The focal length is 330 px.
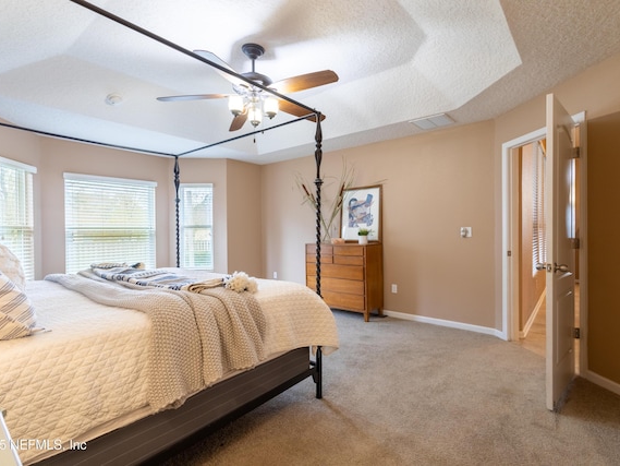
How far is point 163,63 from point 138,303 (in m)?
2.42

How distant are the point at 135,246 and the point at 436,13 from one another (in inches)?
185

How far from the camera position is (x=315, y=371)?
2.31 metres

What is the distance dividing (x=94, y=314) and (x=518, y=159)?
378 centimetres

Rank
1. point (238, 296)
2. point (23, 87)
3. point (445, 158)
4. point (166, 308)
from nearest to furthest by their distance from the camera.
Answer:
point (166, 308) → point (238, 296) → point (23, 87) → point (445, 158)

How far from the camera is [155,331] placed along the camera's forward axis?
1.44 metres

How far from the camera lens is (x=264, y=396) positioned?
6.50ft

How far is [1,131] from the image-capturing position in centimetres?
336

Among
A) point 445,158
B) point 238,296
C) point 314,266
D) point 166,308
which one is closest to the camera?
point 166,308

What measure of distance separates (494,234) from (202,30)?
3396 mm

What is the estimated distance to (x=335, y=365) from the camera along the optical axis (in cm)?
284

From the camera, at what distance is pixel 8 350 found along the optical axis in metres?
1.15

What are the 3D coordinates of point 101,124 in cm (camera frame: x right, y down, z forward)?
(-226, -117, 359)

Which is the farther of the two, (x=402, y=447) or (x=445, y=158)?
(x=445, y=158)

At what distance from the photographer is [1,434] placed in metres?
0.63

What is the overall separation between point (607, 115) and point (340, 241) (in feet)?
9.39

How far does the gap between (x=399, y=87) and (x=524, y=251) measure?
2.30m

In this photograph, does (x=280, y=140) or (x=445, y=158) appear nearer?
(x=445, y=158)

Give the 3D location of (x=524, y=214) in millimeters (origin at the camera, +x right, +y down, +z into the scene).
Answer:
(2466, -213, 3720)

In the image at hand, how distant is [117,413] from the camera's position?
1.31m

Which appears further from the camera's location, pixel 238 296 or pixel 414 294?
pixel 414 294

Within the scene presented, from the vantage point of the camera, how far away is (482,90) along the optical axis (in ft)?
9.29

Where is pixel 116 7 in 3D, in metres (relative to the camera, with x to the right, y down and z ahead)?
(-1.31, -1.53, 2.24)
